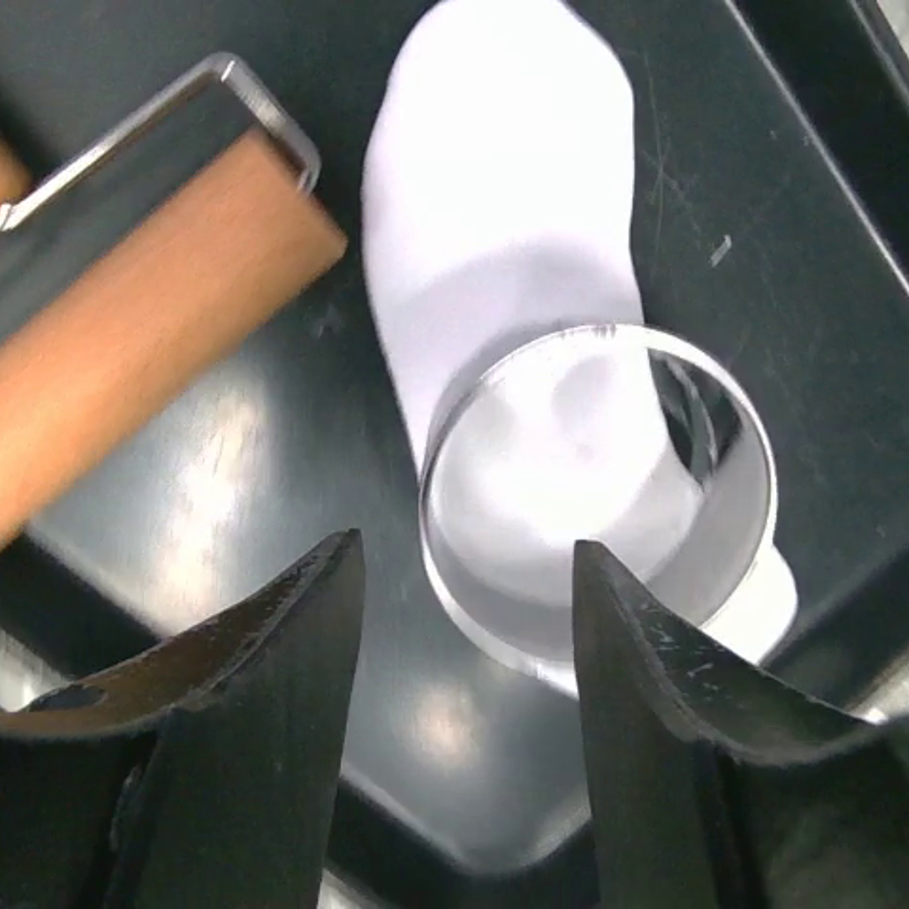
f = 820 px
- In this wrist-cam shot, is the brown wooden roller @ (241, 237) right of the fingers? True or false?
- False.
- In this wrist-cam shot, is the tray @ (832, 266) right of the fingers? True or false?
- True.
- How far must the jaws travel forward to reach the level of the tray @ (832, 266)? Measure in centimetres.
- 9.6 centimetres.
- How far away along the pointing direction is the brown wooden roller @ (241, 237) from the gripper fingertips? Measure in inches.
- 2.1 inches.
